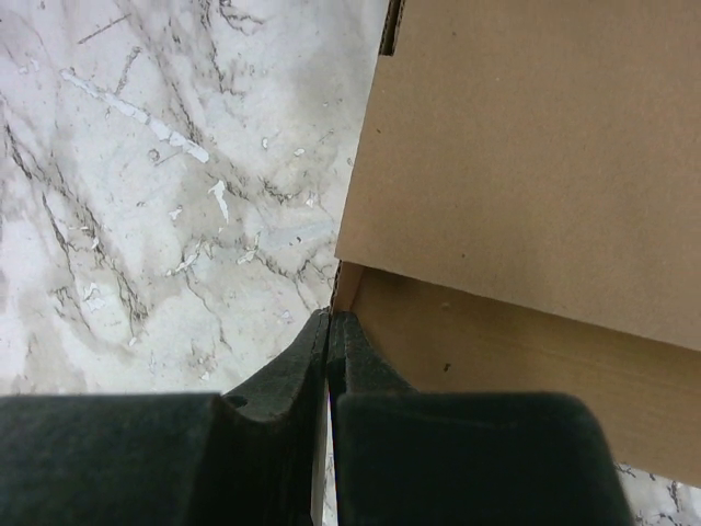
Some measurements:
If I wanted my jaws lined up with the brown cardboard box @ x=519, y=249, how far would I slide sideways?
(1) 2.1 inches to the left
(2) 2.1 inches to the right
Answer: 2
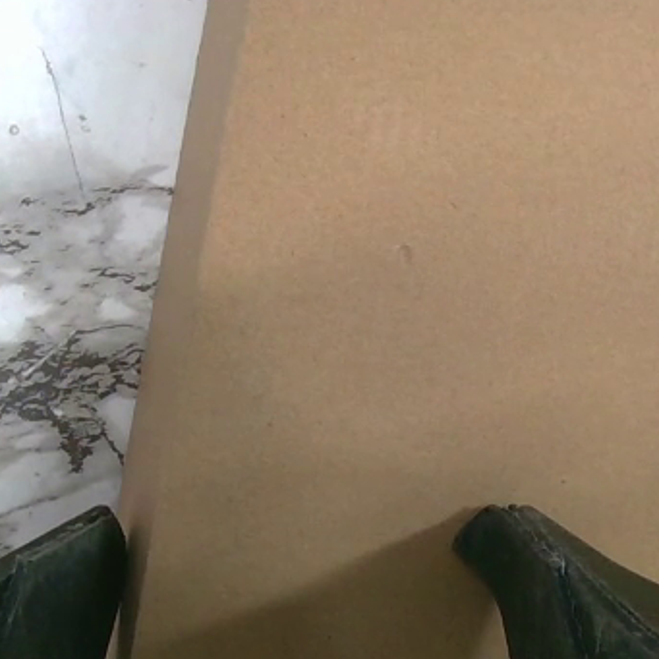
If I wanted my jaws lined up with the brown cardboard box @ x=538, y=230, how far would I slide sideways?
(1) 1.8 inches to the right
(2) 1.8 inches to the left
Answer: 1
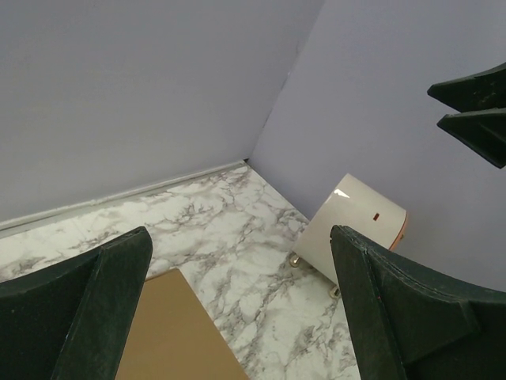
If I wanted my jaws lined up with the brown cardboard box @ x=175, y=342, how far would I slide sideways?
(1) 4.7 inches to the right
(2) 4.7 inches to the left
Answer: 2
